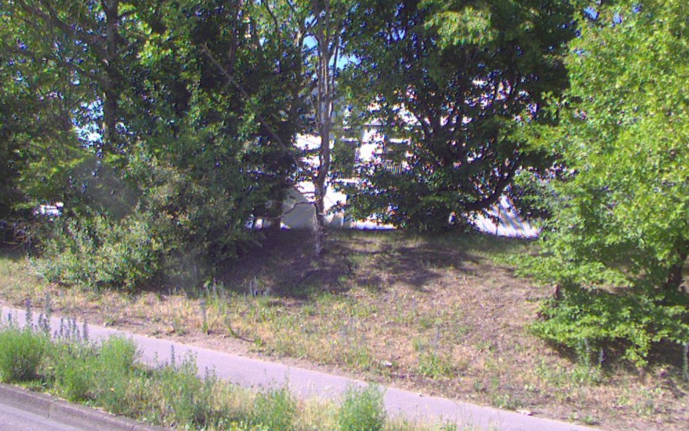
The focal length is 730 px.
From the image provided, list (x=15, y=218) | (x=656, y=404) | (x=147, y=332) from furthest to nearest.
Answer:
(x=15, y=218) > (x=147, y=332) > (x=656, y=404)

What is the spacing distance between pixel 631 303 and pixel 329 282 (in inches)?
204

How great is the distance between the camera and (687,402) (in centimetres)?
910

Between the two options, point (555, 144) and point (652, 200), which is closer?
point (652, 200)

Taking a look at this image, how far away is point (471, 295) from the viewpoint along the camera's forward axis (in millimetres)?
12460

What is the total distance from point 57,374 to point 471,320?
6763mm

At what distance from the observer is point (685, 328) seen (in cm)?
967

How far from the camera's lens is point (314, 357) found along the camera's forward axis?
1036 centimetres

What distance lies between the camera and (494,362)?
10230 mm

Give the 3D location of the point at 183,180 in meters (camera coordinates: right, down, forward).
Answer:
(-3.11, -0.65, 13.90)

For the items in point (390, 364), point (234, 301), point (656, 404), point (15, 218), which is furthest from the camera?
point (15, 218)

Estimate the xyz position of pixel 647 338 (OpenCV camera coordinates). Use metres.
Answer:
(3.73, 1.49, 9.44)

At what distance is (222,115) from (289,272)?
218 inches

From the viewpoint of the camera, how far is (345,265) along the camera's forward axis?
14.0m

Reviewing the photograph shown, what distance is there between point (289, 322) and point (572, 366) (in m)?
4.28

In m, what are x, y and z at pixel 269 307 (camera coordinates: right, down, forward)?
(-1.30, 1.52, 12.46)

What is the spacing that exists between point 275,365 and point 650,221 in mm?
5146

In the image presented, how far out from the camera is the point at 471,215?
1560 centimetres

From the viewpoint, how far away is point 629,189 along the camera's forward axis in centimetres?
1114

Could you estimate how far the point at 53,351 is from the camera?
7.43 m

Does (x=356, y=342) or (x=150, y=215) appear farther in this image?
(x=150, y=215)

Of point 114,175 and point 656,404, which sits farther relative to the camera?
point 114,175

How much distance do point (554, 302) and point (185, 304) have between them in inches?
243
